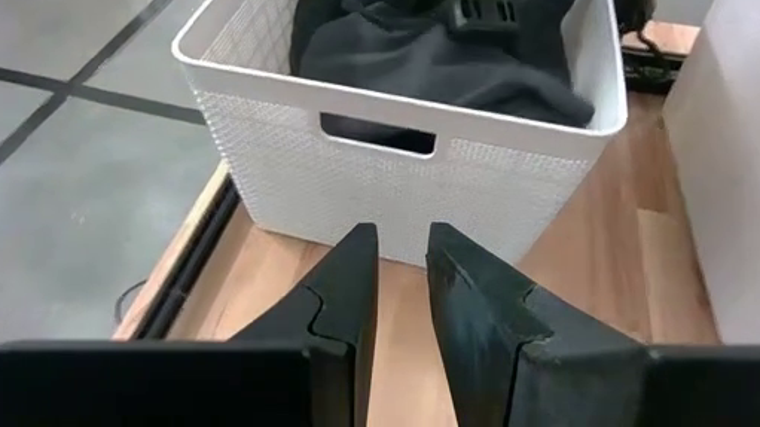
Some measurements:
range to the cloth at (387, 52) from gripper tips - 34.9 cm
